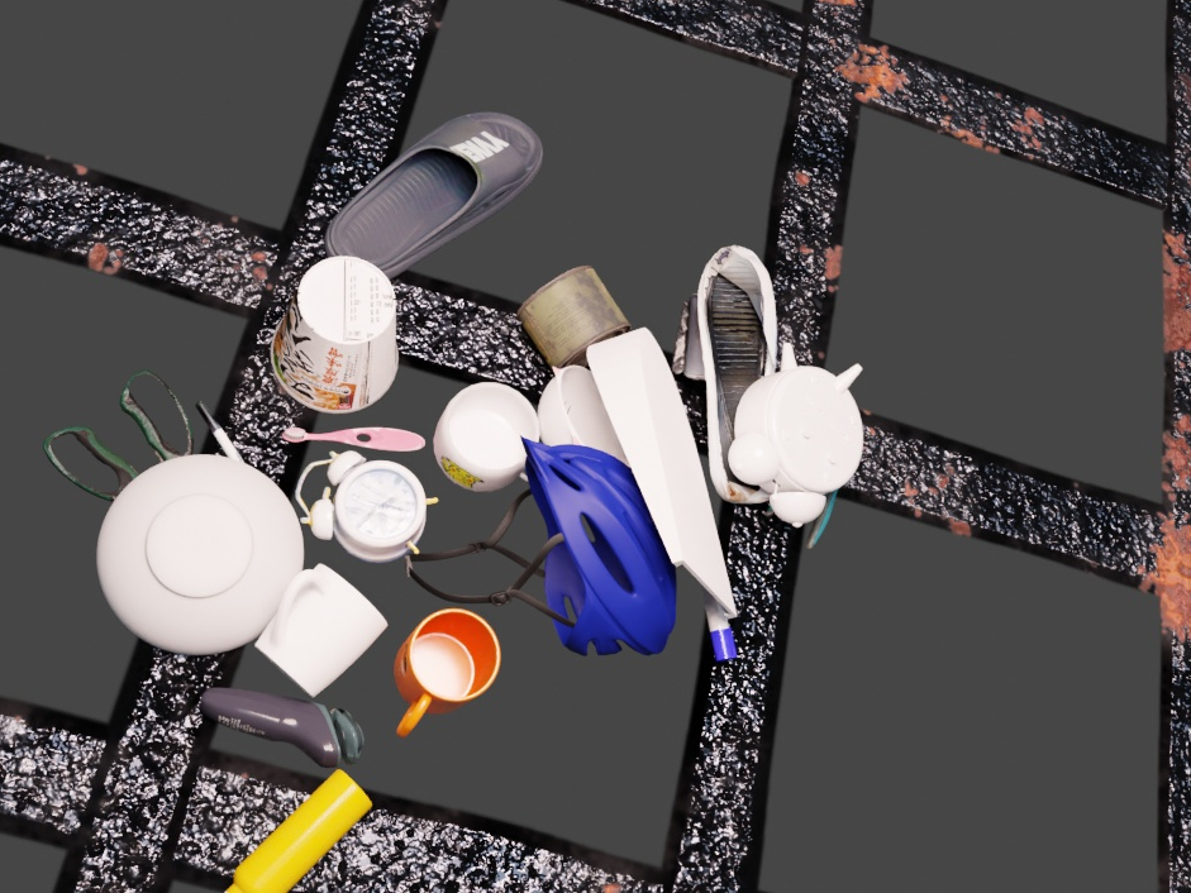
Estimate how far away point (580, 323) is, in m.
1.11
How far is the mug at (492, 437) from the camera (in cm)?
109.8
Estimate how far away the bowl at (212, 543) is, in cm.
99.8
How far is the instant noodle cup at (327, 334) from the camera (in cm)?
107.4
